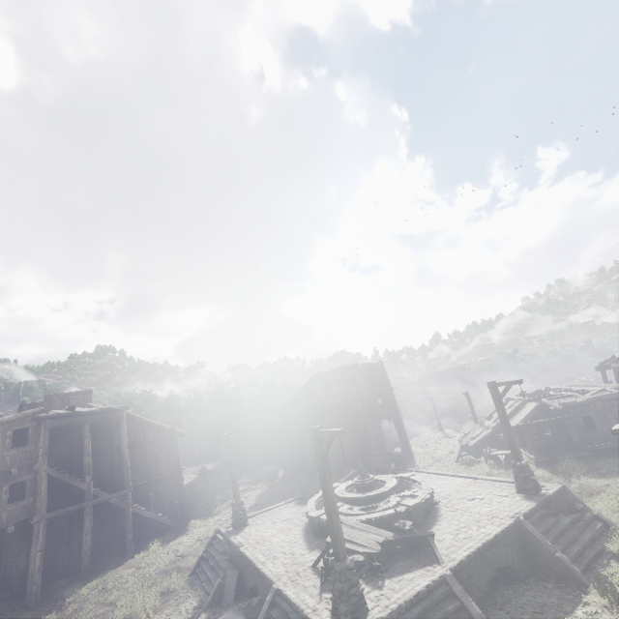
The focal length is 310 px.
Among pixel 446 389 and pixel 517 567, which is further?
pixel 446 389

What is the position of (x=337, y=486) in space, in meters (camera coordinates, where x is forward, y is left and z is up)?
(17.34, -1.54, -9.89)

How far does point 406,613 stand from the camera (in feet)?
26.8

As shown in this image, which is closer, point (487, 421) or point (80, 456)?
point (80, 456)

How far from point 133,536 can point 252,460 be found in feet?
73.7

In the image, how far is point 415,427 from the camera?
2004 inches

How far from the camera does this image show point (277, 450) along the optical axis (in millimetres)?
41656

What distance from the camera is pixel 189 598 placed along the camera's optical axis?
13578 millimetres

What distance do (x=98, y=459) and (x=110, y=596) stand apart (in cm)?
931

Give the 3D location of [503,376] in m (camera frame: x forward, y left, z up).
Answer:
(76.19, -47.74, -16.55)

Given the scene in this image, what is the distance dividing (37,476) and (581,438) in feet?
113

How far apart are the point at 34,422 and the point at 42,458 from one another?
219 centimetres

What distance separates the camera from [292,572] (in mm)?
11023

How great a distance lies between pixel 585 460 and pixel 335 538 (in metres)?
20.7

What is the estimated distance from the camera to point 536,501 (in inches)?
487

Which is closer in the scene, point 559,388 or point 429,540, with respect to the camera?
point 429,540

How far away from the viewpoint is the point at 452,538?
11109mm

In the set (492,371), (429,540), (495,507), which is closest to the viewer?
(429,540)

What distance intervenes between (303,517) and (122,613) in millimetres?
8399

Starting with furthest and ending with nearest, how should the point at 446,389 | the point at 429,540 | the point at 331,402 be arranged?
the point at 446,389
the point at 331,402
the point at 429,540

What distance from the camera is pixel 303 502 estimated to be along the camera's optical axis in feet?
60.2

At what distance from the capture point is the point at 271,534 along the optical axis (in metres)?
14.7

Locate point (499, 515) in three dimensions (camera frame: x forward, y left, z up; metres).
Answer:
(12.09, -7.43, -8.03)
